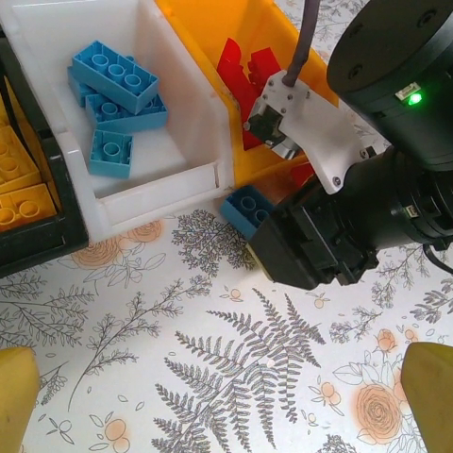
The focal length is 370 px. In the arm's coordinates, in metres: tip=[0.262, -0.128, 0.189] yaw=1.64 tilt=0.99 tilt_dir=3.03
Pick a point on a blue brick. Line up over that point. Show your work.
Blue brick: pixel (97, 63)
Spot straight below the gripper: (150, 406)
Offset right in the image ≈ -0.068 m
Offset up in the image ≈ 0.244 m
Image right, in the arm's axes = (cos(yaw), sin(yaw)) = (cos(1.64), sin(1.64)) = (-0.069, 0.998)
Image up, in the arm's axes = (-sin(yaw), cos(yaw)) = (-0.998, -0.069)
Move = offset right × image right + offset up × image up = -0.068 × (-0.069, 0.998) + 0.244 × (-0.998, -0.069) = (-0.239, -0.085) m
Target = tip + move = (0.262, -0.128) + (-0.239, -0.085) = (0.023, -0.213) m
Length of the move = √((-0.239)² + (-0.085)²) = 0.254 m
Lined up before moving (within 0.02 m)? 0.254 ≥ 0.02, so no
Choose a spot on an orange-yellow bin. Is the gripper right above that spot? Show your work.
Orange-yellow bin: pixel (204, 24)
Spot straight below the gripper: (150, 406)
Offset right in the image ≈ 0.020 m
Offset up in the image ≈ 0.330 m
Image right, in the arm's axes = (cos(yaw), sin(yaw)) = (cos(1.64), sin(1.64)) = (-0.069, 0.998)
Image up, in the arm's axes = (-sin(yaw), cos(yaw)) = (-0.998, -0.069)
Move = offset right × image right + offset up × image up = 0.020 × (-0.069, 0.998) + 0.330 × (-0.998, -0.069) = (-0.331, -0.003) m
Target = tip + move = (0.262, -0.128) + (-0.331, -0.003) = (-0.069, -0.131) m
Length of the move = √((-0.331)² + (-0.003)²) = 0.331 m
Lined up (within 0.02 m)? 0.331 ≥ 0.02, so no
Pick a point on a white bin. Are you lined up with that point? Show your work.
White bin: pixel (181, 160)
Spot straight below the gripper: (150, 406)
Offset right in the image ≈ 0.012 m
Offset up in the image ≈ 0.200 m
Image right, in the arm's axes = (cos(yaw), sin(yaw)) = (cos(1.64), sin(1.64)) = (-0.069, 0.998)
Image up, in the arm's axes = (-sin(yaw), cos(yaw)) = (-0.998, -0.069)
Move = offset right × image right + offset up × image up = 0.012 × (-0.069, 0.998) + 0.200 × (-0.998, -0.069) = (-0.200, -0.002) m
Target = tip + move = (0.262, -0.128) + (-0.200, -0.002) = (0.062, -0.130) m
Length of the move = √((-0.200)² + (-0.002)²) = 0.200 m
Lined up (within 0.02 m)? 0.200 ≥ 0.02, so no
